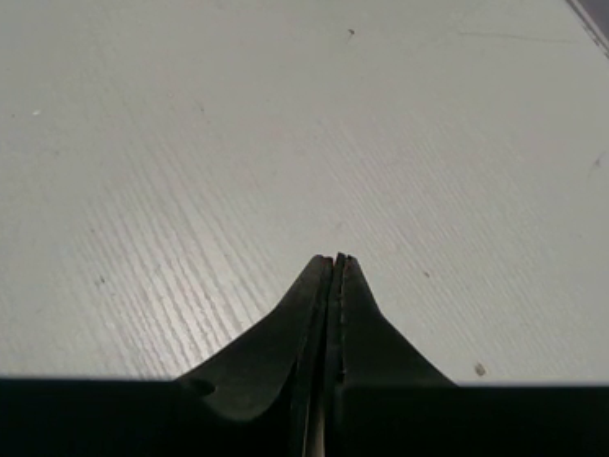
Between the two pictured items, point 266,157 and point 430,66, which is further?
point 430,66

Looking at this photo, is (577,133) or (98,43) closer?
(98,43)

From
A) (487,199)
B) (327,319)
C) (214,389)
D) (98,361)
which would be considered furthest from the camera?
(487,199)

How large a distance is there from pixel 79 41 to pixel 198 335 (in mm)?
166

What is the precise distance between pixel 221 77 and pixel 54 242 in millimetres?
122

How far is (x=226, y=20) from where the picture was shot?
0.363 metres

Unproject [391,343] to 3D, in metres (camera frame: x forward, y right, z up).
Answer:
(0.095, 0.013, -0.017)

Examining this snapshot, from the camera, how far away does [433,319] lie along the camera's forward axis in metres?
0.326

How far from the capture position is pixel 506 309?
0.338m

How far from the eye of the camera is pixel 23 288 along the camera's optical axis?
0.946 ft

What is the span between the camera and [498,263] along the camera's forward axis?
0.347 meters

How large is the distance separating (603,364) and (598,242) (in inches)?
2.89

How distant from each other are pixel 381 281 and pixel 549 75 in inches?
7.68

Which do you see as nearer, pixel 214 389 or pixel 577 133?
pixel 214 389

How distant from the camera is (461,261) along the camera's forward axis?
342 millimetres

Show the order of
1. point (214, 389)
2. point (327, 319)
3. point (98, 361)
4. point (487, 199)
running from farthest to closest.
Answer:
point (487, 199), point (98, 361), point (327, 319), point (214, 389)

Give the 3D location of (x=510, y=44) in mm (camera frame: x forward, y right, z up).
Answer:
(409, 136, 122)

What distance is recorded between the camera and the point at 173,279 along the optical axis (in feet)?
0.997

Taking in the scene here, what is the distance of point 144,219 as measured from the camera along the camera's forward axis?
311mm

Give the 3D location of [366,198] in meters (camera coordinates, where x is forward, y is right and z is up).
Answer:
(0.343, 0.034, 0.016)

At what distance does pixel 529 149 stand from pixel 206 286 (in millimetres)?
213

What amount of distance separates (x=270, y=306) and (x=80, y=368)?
0.086m

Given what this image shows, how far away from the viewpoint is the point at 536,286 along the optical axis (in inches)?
13.68
